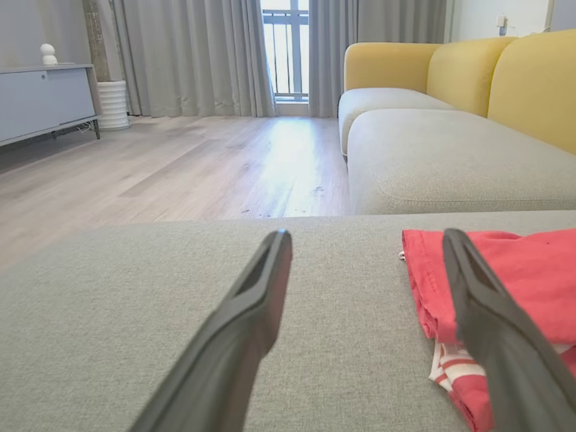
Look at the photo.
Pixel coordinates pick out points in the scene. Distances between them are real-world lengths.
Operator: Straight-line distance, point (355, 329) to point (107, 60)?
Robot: 358 centimetres.
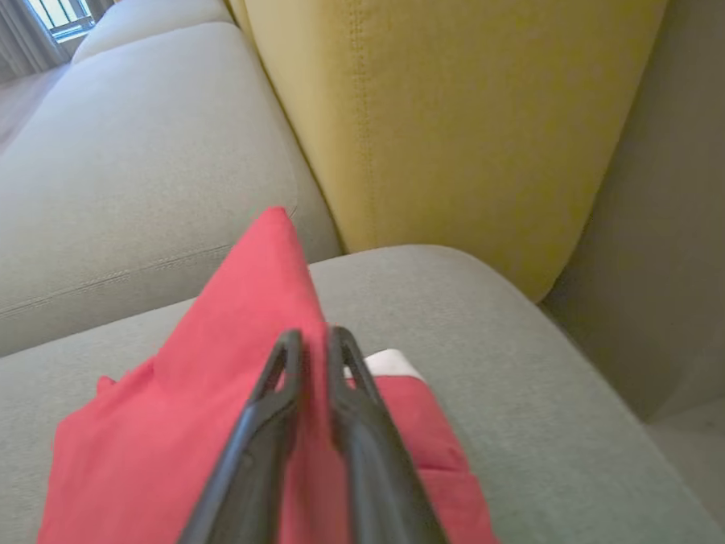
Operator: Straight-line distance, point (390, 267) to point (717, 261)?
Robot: 32 centimetres.
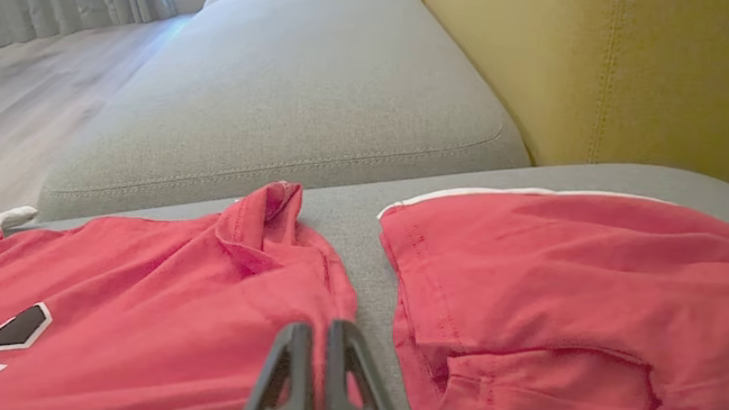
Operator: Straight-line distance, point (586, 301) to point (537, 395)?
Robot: 4 centimetres.
